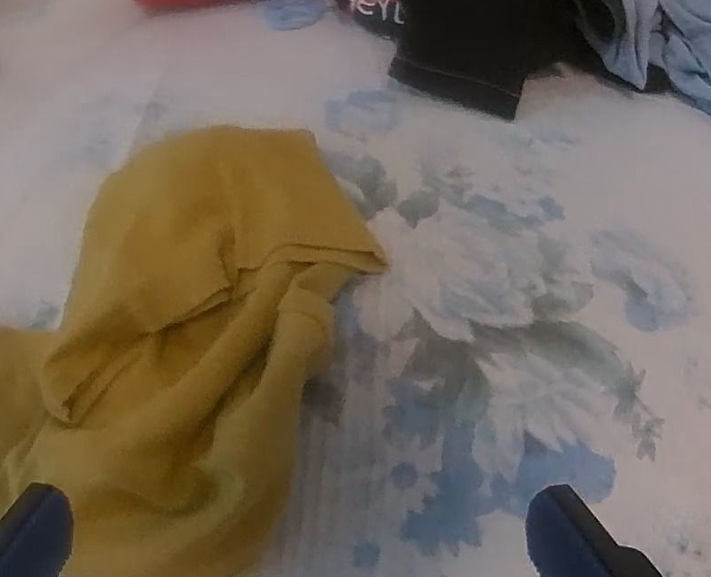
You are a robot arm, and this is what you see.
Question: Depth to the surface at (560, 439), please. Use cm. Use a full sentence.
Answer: The surface at (560, 439) is at a depth of 28.3 cm.

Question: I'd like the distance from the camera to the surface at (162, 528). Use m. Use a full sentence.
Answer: The surface at (162, 528) appears at a camera distance of 0.236 m.

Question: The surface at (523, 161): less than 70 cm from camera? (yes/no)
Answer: Yes

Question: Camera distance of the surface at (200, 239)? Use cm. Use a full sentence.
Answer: The depth of the surface at (200, 239) is 31.5 cm.

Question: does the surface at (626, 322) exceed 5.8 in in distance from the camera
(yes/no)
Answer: Yes

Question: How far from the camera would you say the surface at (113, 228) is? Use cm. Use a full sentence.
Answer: From where the picture was taken, the surface at (113, 228) is about 33.5 cm away.

